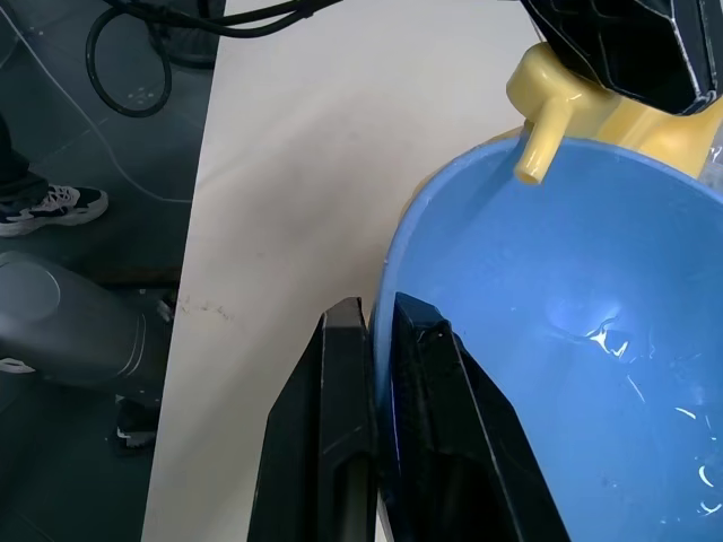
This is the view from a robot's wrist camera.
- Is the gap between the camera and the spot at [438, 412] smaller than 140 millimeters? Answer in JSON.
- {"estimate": true}
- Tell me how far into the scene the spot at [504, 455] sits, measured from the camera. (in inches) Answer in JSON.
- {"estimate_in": 2.4}
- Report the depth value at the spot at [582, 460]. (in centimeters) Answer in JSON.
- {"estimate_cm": 13.5}
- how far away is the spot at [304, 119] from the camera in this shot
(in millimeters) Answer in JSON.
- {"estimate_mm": 372}
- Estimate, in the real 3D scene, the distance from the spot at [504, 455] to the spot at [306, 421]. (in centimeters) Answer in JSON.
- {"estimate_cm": 2.8}
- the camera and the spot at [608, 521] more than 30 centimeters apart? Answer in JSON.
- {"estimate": false}
